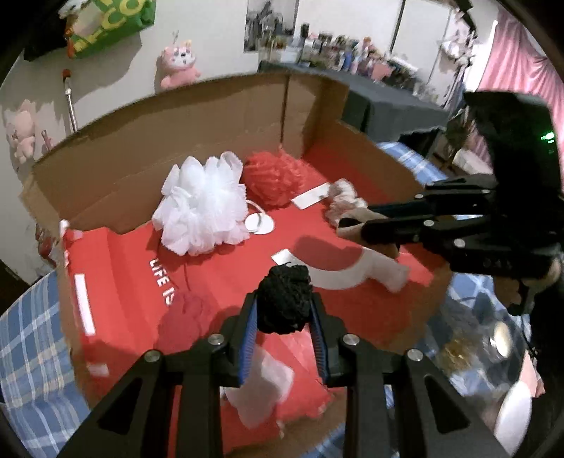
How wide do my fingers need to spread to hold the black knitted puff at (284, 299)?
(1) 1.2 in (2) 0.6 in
1
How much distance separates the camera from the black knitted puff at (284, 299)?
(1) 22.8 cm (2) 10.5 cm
2
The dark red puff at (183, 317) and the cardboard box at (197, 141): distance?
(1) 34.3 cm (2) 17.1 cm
2
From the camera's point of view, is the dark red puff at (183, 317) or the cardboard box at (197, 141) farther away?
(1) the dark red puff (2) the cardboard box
2
